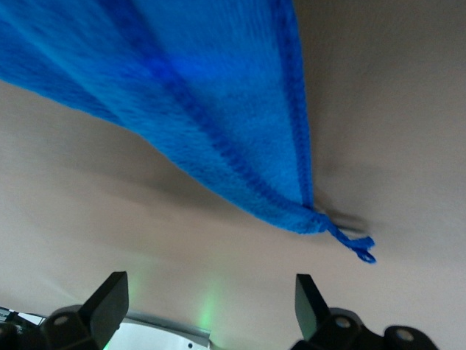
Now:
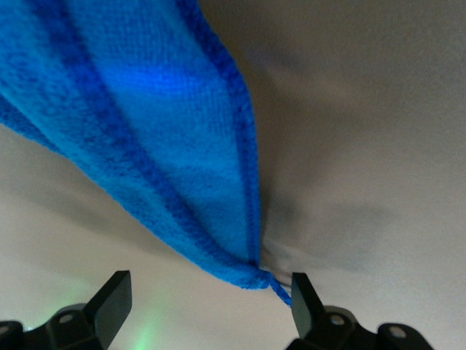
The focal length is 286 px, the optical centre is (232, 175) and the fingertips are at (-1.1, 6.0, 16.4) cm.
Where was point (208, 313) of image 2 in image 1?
[268, 269]
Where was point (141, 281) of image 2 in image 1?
[200, 247]
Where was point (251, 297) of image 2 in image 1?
[309, 244]
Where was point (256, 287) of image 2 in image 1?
[314, 230]
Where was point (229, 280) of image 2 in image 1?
[285, 225]
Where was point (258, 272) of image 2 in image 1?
[313, 214]
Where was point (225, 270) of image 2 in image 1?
[280, 214]
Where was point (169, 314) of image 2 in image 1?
[230, 276]
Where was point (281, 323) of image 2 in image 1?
[342, 271]
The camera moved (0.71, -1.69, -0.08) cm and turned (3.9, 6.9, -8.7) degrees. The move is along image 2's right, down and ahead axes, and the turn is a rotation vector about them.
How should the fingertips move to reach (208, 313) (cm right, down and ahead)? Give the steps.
Same point in image 1: (268, 269)
Lens distortion: small
With the camera's turn undone = (268, 269) rotated by (-3.9, -6.9, 8.7) degrees = (218, 292)
Shift in y = 292 - 313 = -21 px
Pixels from centre = 292 - 175 = 117 px
Depth = (focal length × move down - pixels from centre × move ahead) / shift = (286 × (-1.69) - 117 × (-0.08)) / (-21) = (-483.34 - (-9.36)) / (-21) = -473.98 / (-21) = 22.6 cm
Right of the camera = (x - centre x) × depth / focal length = (208 - 232) × 22.6 / 286 = -1.9 cm
Down from the camera = (y - centre y) × depth / focal length = (313 - 175) × 22.6 / 286 = 10.9 cm
Offset = (right, down, depth) - fingertips = (-1.9, 10.9, 22.6) - (-1.1, 6.0, 16.4) = (-0.8, 4.9, 6.2) cm
Between the fingers? no
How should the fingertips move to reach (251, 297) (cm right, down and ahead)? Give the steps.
Same point in image 1: (309, 244)
Lens distortion: small
With the camera's turn undone = (309, 244) rotated by (-3.9, -6.9, 8.7) degrees = (262, 271)
Shift in y = 271 - 297 = -26 px
Pixels from centre = 271 - 175 = 96 px
Depth = (focal length × move down - pixels from centre × move ahead) / shift = (286 × (-1.69) - 96 × (-0.08)) / (-26) = (-483.34 - (-7.68)) / (-26) = -475.66 / (-26) = 18.3 cm
Right of the camera = (x - centre x) × depth / focal length = (251 - 232) × 18.3 / 286 = 1.2 cm
Down from the camera = (y - centre y) × depth / focal length = (297 - 175) × 18.3 / 286 = 7.8 cm
Offset = (right, down, depth) - fingertips = (1.2, 7.8, 18.3) - (-1.1, 6.0, 16.4) = (2.3, 1.8, 1.9) cm
Between the fingers? no
